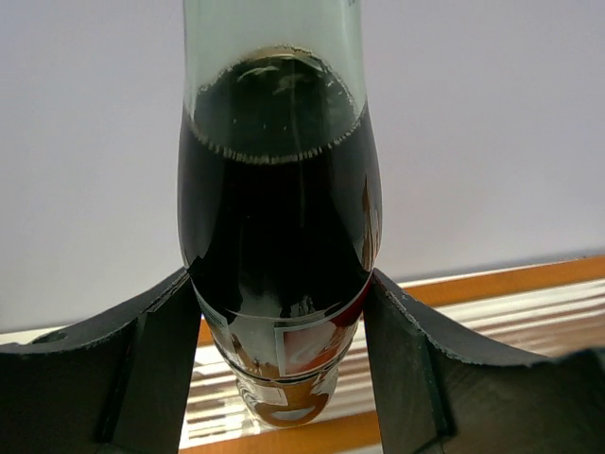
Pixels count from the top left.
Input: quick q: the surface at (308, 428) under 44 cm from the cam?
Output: yes
